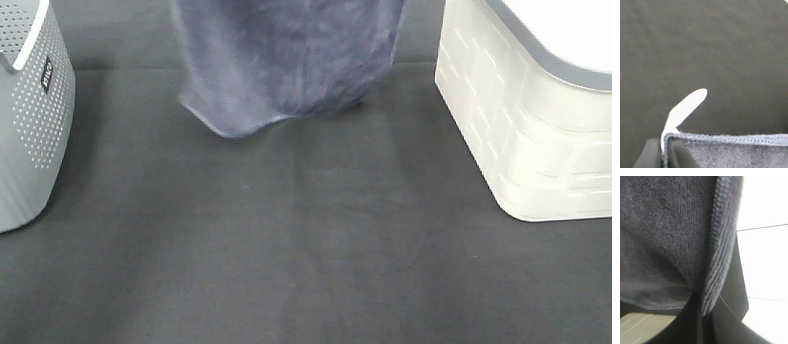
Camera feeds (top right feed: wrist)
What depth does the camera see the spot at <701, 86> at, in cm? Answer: Roughly 67.6 cm.
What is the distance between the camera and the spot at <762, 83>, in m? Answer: Somewhere near 0.726 m.
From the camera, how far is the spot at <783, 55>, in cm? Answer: About 81.5 cm from the camera.
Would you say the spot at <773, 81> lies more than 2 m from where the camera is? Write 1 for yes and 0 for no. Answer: 0
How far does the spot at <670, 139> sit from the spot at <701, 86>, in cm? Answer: approx 56.2 cm
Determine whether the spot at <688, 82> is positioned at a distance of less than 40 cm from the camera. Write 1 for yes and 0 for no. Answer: 0
